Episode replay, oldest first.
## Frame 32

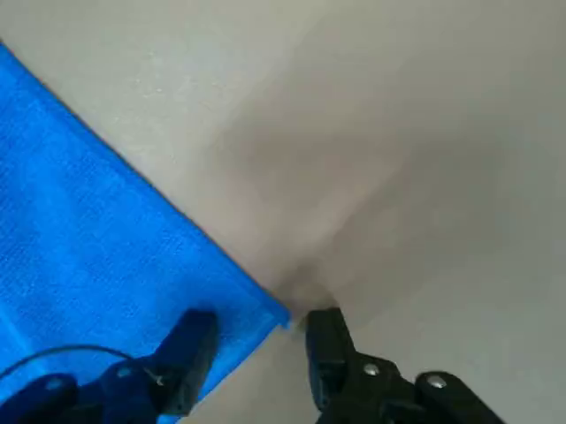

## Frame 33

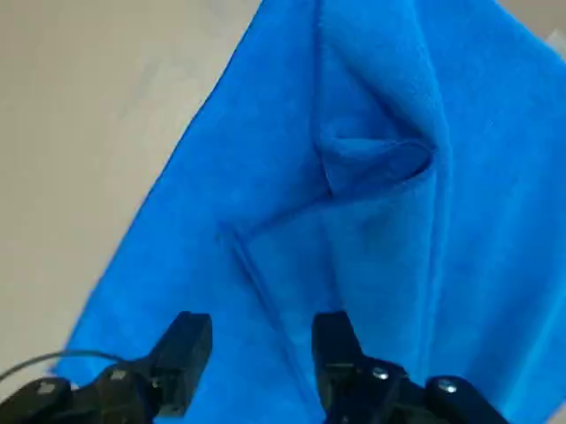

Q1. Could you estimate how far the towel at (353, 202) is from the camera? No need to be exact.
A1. 0.20m

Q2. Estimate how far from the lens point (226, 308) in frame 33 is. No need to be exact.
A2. 0.23m

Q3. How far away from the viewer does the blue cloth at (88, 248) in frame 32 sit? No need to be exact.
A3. 0.15m

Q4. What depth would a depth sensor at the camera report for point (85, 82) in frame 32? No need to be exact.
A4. 0.14m

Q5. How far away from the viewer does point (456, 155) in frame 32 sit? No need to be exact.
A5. 0.15m

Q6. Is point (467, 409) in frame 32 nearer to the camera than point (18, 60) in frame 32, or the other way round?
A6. point (467, 409) in frame 32

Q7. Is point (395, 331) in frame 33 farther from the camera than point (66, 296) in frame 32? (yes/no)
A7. yes

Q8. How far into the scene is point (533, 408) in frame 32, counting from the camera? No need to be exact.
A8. 0.18m

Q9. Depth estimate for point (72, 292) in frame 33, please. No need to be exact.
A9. 0.22m

